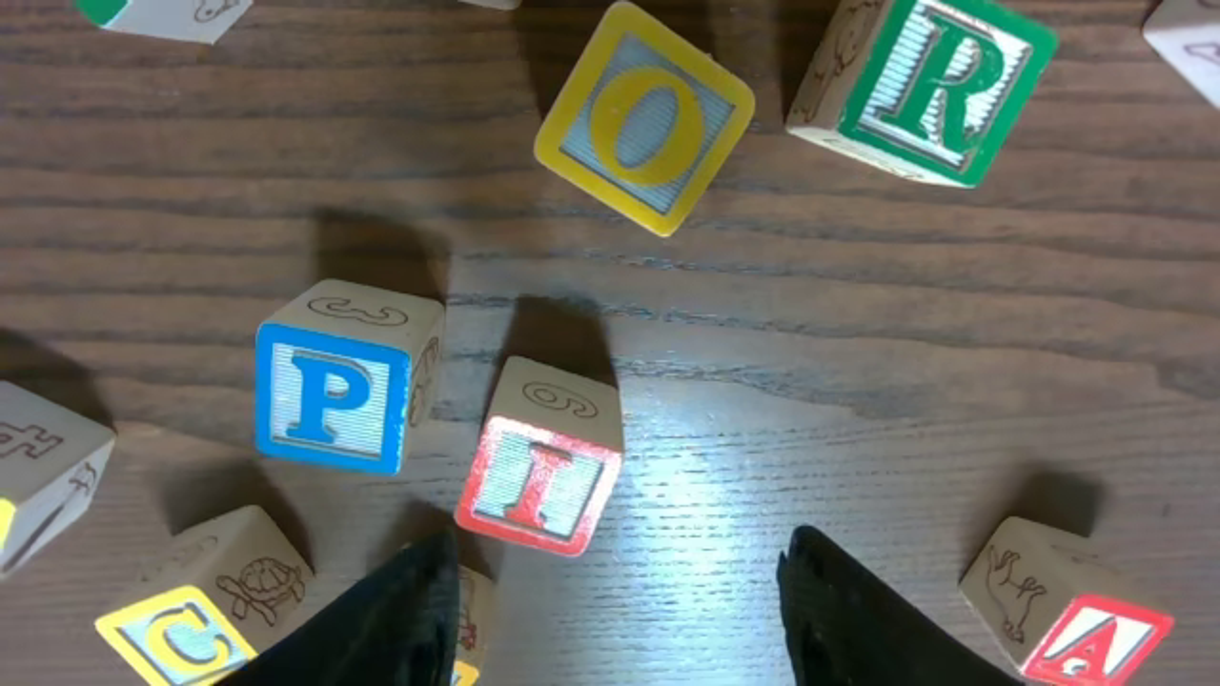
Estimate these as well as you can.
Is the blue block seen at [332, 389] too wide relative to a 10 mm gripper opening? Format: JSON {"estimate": true}
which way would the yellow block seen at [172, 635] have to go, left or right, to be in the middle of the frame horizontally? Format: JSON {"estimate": "right"}
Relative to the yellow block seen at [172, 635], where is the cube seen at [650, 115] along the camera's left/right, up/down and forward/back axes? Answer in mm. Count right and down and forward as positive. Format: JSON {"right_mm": 112, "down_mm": -109, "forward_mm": -40}
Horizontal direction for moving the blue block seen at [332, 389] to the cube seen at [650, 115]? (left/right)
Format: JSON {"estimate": "right"}
